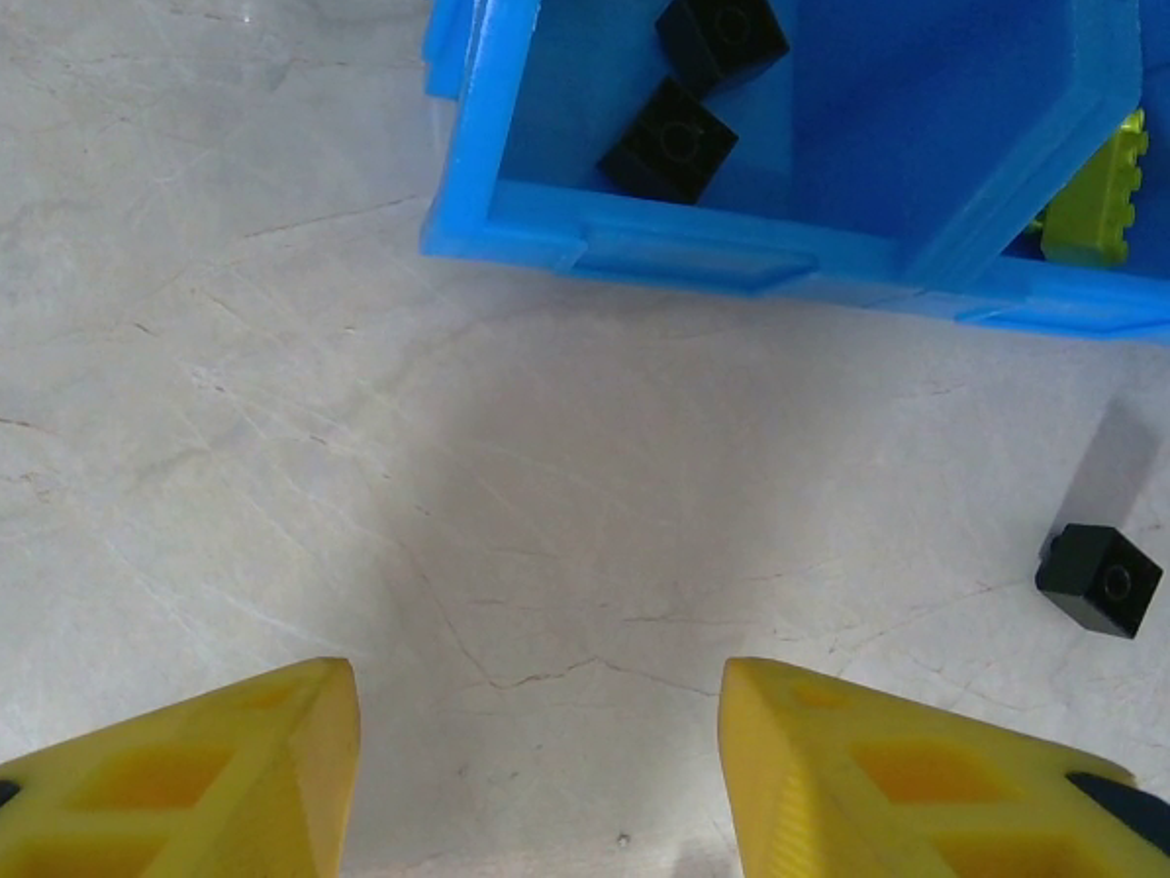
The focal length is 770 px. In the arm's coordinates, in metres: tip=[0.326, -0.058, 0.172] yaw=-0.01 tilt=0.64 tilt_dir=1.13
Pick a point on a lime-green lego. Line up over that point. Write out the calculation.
Lime-green lego: pixel (1084, 222)
Where the gripper would land: (388, 583)
Error right in the picture ≈ 0.261 m
Error up in the picture ≈ 0.131 m
Picture right, in the arm's axes = (cos(yaw), sin(yaw)) = (cos(-0.01), sin(-0.01)) = (1.000, -0.010)
Picture up, in the arm's axes = (-sin(yaw), cos(yaw)) = (0.010, 1.000)
Move = error right × picture right + error up × picture up = 0.261 × (1.000, -0.010) + 0.131 × (0.010, 1.000) = (0.262, 0.128) m
New position = tip + move = (0.326, -0.058) + (0.262, 0.128) = (0.588, 0.070) m
Distance to move = √(0.262² + 0.128²) = 0.292 m
Lined up already (within 0.02 m)? 0.292 ≥ 0.02, so no
